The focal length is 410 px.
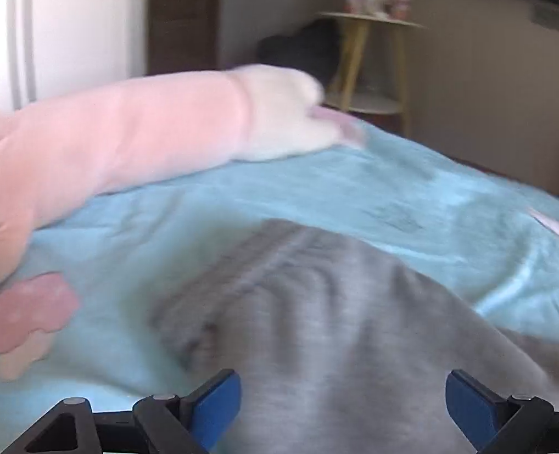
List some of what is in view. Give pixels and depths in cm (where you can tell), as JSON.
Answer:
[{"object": "small round side table", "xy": [368, 61]}, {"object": "light blue bedspread", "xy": [531, 254], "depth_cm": 37.8}]

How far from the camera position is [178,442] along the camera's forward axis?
7.4 cm

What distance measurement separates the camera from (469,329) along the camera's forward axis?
0.812ft

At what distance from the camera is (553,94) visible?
139.4 centimetres

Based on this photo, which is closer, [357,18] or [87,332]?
[87,332]

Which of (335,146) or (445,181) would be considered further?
(335,146)

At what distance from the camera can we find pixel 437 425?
0.655ft

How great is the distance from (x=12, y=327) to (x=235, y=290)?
0.210 meters

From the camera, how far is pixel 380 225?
42.7cm

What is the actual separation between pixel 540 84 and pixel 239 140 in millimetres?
1530

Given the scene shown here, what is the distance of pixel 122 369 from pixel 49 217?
0.777 feet

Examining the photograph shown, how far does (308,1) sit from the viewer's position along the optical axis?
6.560 ft

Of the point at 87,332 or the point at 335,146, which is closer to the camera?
the point at 87,332

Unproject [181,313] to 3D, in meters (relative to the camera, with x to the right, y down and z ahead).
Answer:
(-0.060, 0.050, 0.241)

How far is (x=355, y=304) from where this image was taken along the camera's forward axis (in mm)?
264

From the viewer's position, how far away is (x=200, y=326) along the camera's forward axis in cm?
23.1

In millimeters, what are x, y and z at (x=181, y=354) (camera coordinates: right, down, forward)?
(-57, 70, 221)

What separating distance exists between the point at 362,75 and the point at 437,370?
193.5 cm
